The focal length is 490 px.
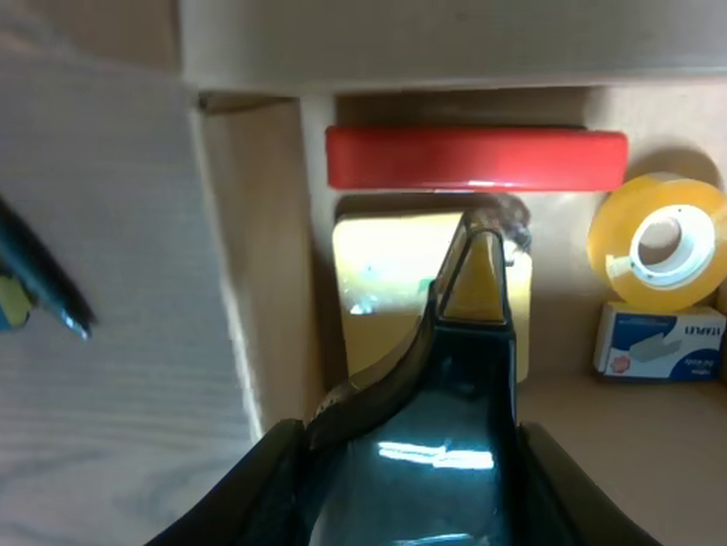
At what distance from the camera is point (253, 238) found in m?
0.12

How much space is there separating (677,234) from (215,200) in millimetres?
184

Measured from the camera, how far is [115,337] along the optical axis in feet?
0.76

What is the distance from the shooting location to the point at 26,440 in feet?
0.83

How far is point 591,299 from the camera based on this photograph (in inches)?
8.39

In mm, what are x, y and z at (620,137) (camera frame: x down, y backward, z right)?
(-45, -155, 84)

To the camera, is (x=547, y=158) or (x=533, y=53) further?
(x=547, y=158)

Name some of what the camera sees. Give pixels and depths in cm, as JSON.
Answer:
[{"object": "yellow tape roll", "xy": [662, 240], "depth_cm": 19.5}, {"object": "small white-blue box", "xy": [658, 342], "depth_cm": 20.4}, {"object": "red bar", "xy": [476, 160], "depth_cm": 16.2}]

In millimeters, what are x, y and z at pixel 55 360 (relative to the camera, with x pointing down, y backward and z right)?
(40, -236, -140)

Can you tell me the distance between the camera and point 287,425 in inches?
3.52

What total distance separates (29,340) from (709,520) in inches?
10.92

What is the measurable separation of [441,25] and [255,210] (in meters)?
0.06

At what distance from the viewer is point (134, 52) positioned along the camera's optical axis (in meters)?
0.19

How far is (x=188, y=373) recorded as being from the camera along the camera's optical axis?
0.24m

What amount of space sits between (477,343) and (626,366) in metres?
0.17

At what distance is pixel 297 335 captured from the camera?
17.0 centimetres

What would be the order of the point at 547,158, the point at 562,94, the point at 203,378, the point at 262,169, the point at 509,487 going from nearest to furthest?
the point at 509,487, the point at 262,169, the point at 547,158, the point at 562,94, the point at 203,378

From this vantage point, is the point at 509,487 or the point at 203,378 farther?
the point at 203,378
